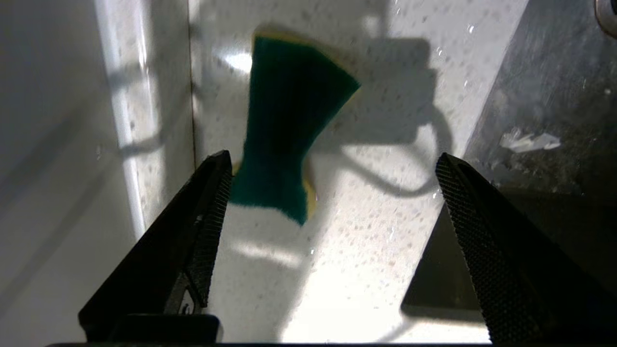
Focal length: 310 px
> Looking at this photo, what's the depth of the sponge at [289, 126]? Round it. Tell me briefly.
17 cm from the camera.
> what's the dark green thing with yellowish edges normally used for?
it looks like a scouring sponge, which is normally used for scrubbing dishes and surfaces clean.
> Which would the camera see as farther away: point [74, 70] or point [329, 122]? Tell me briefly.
I'd go with point [329, 122].
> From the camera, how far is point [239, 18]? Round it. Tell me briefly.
About 16 cm.
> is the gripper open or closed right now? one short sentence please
the gripper is open, with a wide gap between its two black fingers.
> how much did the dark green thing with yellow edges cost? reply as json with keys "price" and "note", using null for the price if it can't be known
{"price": null, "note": "can't tell the price from a photo"}
